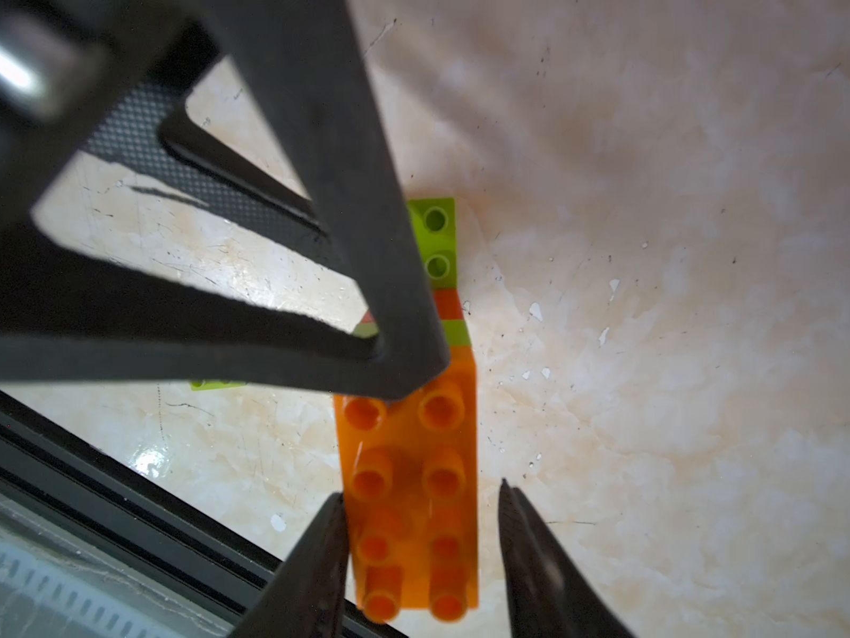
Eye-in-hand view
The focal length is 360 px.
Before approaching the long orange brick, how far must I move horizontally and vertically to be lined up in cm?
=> 0.3 cm to the left, then 1.4 cm up.
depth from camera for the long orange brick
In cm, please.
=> 8.3 cm.
